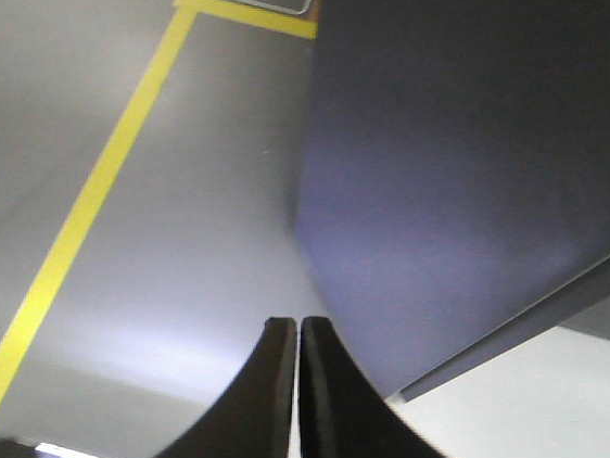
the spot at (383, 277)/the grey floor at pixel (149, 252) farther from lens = grey floor at pixel (149, 252)
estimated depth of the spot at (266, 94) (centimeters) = 131
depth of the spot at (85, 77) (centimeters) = 133
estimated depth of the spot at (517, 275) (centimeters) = 43
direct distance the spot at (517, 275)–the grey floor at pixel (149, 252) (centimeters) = 86
